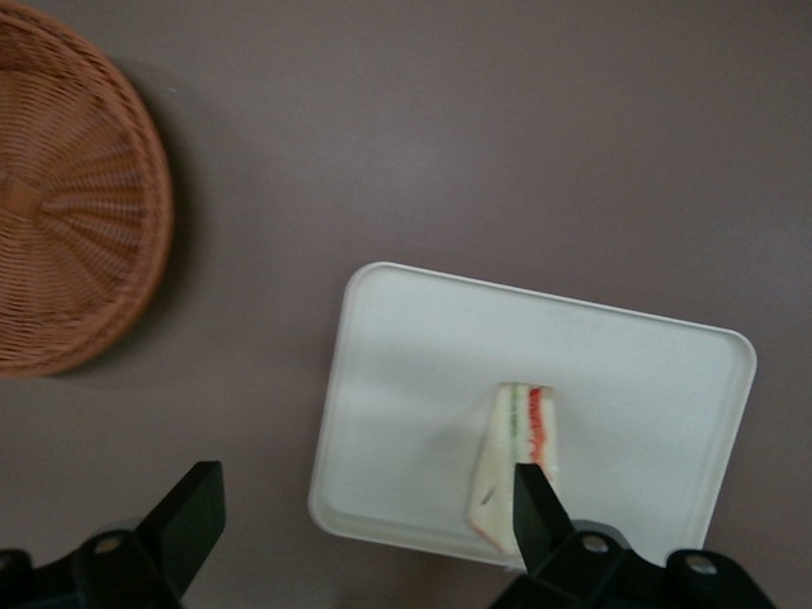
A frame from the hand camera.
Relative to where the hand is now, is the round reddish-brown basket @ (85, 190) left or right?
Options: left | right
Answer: left
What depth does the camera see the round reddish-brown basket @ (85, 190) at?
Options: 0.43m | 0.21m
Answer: 0.43m
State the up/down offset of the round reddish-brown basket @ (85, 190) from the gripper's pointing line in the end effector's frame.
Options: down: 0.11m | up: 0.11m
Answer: up: 0.11m
